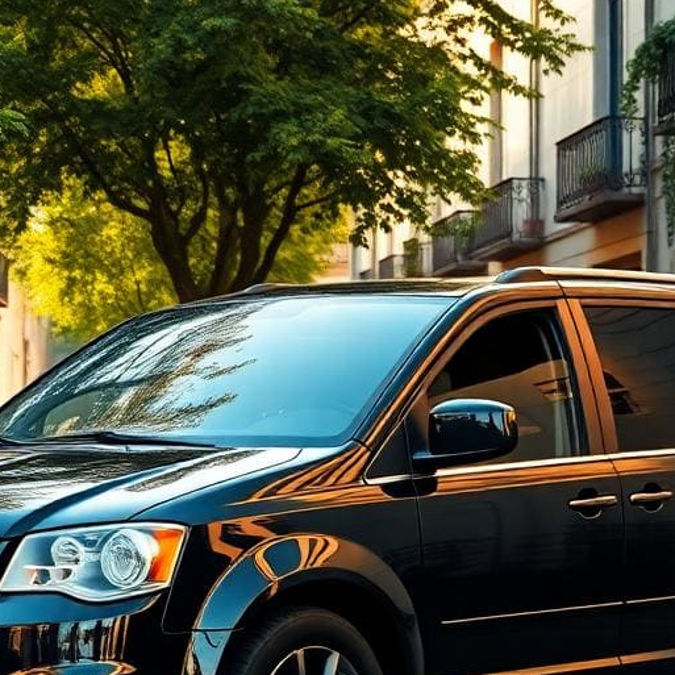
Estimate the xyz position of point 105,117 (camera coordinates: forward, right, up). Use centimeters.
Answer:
(2492, -267, 254)

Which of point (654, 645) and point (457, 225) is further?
point (457, 225)

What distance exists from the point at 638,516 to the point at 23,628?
249 cm

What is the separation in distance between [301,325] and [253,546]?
138 cm

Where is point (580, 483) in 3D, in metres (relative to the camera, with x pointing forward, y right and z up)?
(7.36, 0.83, -0.50)

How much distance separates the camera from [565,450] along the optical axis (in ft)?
24.4

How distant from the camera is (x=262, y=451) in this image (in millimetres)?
6692

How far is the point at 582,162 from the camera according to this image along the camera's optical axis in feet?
99.2

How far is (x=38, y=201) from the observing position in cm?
2671

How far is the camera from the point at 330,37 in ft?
79.8

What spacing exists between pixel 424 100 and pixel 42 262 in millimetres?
18997

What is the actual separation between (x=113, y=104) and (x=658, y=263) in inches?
297

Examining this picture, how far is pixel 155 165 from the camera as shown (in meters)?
26.5

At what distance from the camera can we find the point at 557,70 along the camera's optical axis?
27226 millimetres

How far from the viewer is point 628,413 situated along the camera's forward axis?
7.73 m

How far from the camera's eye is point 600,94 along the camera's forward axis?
31290mm

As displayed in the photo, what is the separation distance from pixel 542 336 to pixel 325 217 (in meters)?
19.7

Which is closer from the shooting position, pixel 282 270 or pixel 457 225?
pixel 457 225

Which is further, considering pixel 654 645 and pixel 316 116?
pixel 316 116

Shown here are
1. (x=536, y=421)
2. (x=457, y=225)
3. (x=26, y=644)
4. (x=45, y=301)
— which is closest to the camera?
(x=26, y=644)

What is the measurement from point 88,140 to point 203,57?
2.93m

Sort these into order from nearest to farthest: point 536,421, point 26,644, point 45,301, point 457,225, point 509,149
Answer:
point 26,644
point 536,421
point 457,225
point 509,149
point 45,301

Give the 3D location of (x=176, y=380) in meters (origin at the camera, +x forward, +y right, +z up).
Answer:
(7.39, -0.55, -0.15)
